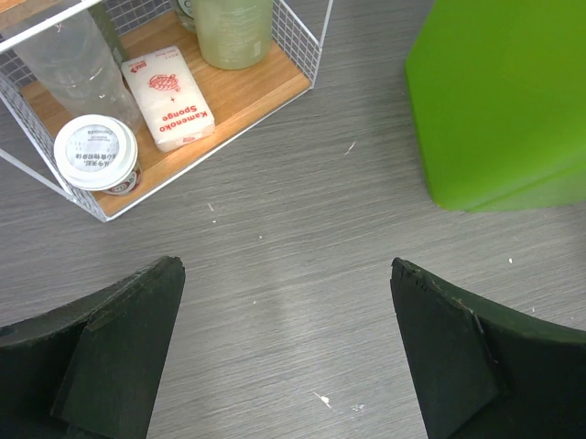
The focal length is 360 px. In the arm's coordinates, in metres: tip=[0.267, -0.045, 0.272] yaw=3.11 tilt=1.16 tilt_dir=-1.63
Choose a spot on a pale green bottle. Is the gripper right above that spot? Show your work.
Pale green bottle: pixel (231, 27)
Where the gripper would land: (267, 303)
Offset right in the picture ≈ -0.048 m
Offset up in the picture ≈ 0.280 m
Picture right, in the arm's axes = (cos(yaw), sin(yaw)) = (cos(3.11), sin(3.11)) = (-1.000, 0.032)
Picture up, in the arm's axes = (-sin(yaw), cos(yaw)) = (-0.032, -1.000)
Move = offset right * picture right + offset up * picture up = -0.048 * (-1.000, 0.032) + 0.280 * (-0.032, -1.000) = (0.039, -0.282) m
Target = tip + move = (0.267, -0.045) + (0.039, -0.282) = (0.306, -0.327) m
Distance to move = sqrt(0.039^2 + (-0.282)^2) = 0.285 m
Lined up (within 0.02 m)? 0.285 >= 0.02, so no
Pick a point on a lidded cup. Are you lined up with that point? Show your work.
Lidded cup: pixel (96, 151)
Where the gripper would land: (267, 303)
Offset right in the picture ≈ -0.166 m
Offset up in the picture ≈ 0.133 m
Picture right, in the arm's axes = (cos(yaw), sin(yaw)) = (cos(3.11), sin(3.11)) = (-1.000, 0.032)
Picture up, in the arm's axes = (-sin(yaw), cos(yaw)) = (-0.032, -1.000)
Move = offset right * picture right + offset up * picture up = -0.166 * (-1.000, 0.032) + 0.133 * (-0.032, -1.000) = (0.162, -0.138) m
Target = tip + move = (0.267, -0.045) + (0.162, -0.138) = (0.429, -0.183) m
Distance to move = sqrt(0.162^2 + (-0.138)^2) = 0.213 m
Lined up (within 0.02 m)? 0.213 >= 0.02, so no
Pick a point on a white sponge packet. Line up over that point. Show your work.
White sponge packet: pixel (167, 96)
Where the gripper would land: (267, 303)
Offset right in the picture ≈ -0.118 m
Offset up in the picture ≈ 0.221 m
Picture right, in the arm's axes = (cos(yaw), sin(yaw)) = (cos(3.11), sin(3.11)) = (-1.000, 0.032)
Picture up, in the arm's axes = (-sin(yaw), cos(yaw)) = (-0.032, -1.000)
Move = offset right * picture right + offset up * picture up = -0.118 * (-1.000, 0.032) + 0.221 * (-0.032, -1.000) = (0.111, -0.225) m
Target = tip + move = (0.267, -0.045) + (0.111, -0.225) = (0.378, -0.270) m
Distance to move = sqrt(0.111^2 + (-0.225)^2) = 0.251 m
Already lined up (within 0.02 m)? 0.251 >= 0.02, so no
